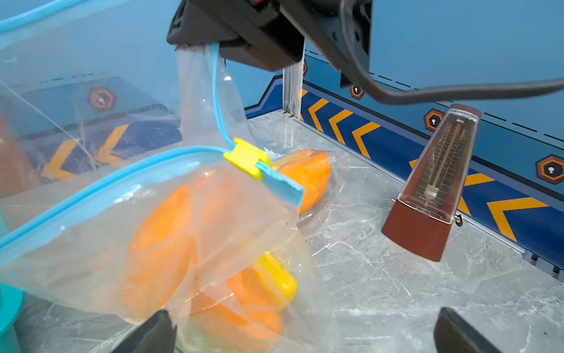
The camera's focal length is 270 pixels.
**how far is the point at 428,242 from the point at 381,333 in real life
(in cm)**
14.6 cm

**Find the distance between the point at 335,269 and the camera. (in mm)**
390 mm

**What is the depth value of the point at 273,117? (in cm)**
75.1 cm

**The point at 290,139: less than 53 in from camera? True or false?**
true

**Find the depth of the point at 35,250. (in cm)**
11.9 cm

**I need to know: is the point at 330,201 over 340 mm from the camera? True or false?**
true

